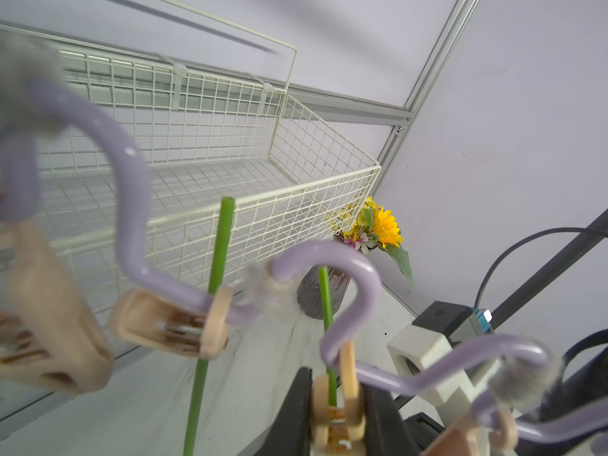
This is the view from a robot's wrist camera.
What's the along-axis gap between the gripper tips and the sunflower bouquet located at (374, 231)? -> About 33.7 centimetres
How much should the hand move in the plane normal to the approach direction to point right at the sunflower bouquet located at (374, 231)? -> 5.7 centimetres right, 11.2 centimetres down
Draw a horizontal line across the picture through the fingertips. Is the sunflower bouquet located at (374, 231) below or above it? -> Above
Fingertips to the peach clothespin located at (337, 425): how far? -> About 1.8 centimetres
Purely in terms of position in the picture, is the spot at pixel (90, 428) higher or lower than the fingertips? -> Lower
